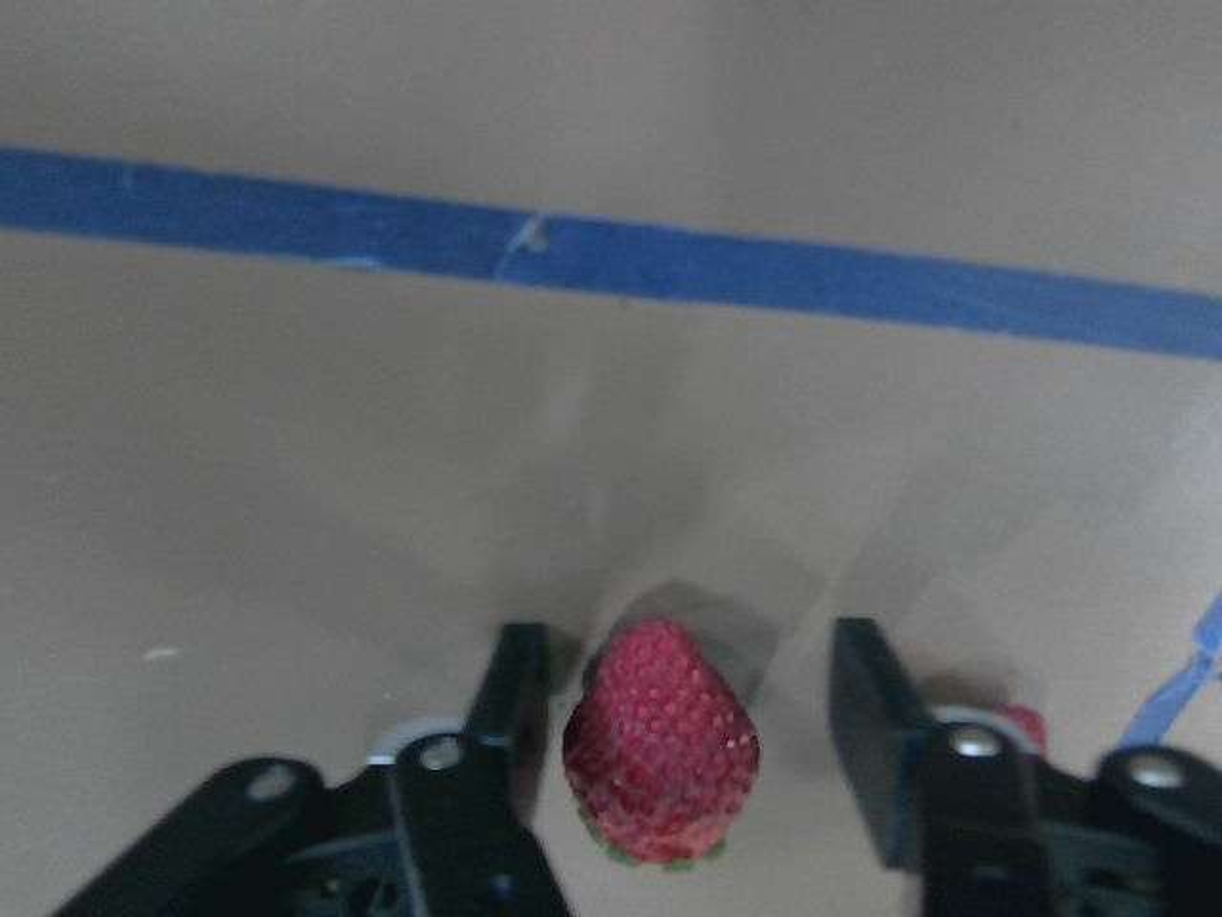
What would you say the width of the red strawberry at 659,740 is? approx. 1.2 in
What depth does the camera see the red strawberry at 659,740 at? approx. 5.3 in
